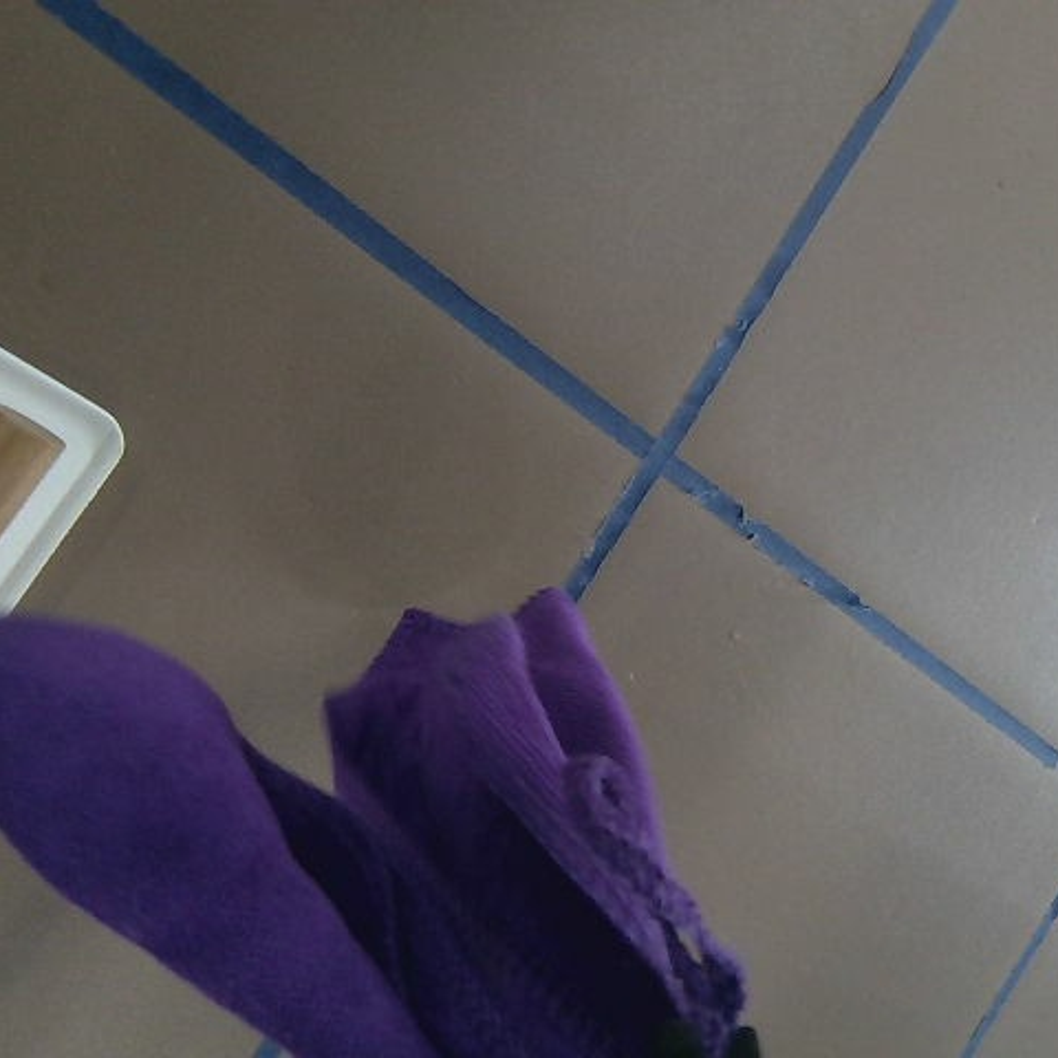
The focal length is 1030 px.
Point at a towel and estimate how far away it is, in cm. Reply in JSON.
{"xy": [481, 902], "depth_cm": 18.5}
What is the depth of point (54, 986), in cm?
34.1
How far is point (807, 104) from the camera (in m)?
0.393
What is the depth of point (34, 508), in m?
0.303
